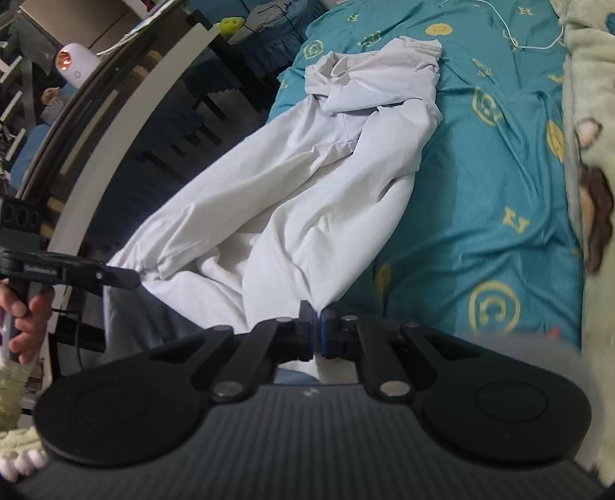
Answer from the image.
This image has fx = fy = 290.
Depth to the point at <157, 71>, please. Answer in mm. 651 mm
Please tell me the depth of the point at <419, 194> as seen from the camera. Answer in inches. 14.9 in
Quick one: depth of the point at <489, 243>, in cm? 30.5 cm
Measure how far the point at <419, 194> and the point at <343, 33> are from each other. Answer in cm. 61.0 cm
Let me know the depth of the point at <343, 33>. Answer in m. 0.671 m
